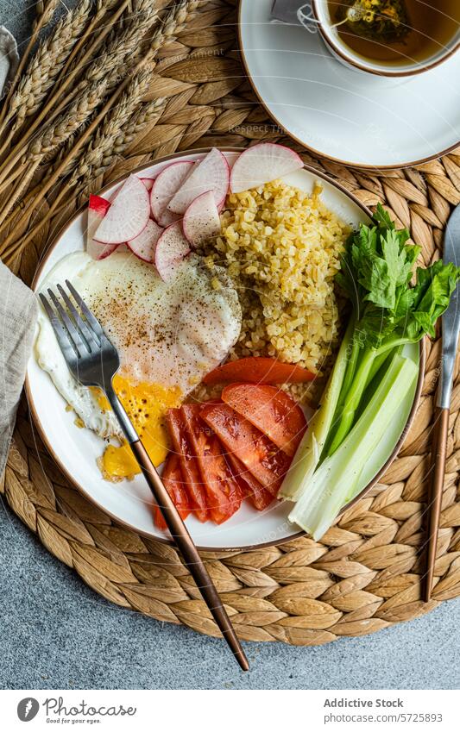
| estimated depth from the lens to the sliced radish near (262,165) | 43.6 centimetres. |
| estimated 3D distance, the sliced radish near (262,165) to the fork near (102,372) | 13.7 centimetres. |
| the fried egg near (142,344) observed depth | 45.0 centimetres. |
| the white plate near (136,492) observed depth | 44.6 centimetres. |
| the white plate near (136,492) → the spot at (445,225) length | 22.2 centimetres. |
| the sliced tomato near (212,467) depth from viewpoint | 44.2 centimetres. |
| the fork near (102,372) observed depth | 43.9 centimetres. |
